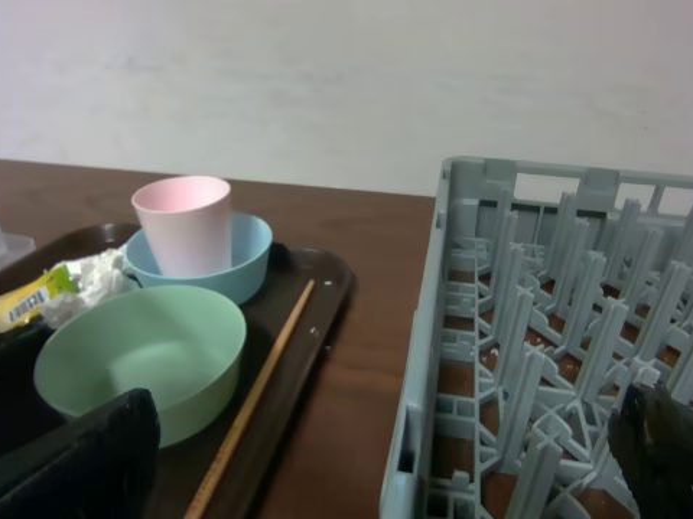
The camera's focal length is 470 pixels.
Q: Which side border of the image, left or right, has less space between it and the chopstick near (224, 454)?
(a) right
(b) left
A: b
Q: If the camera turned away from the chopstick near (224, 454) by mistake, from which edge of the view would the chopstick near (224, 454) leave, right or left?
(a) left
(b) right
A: a
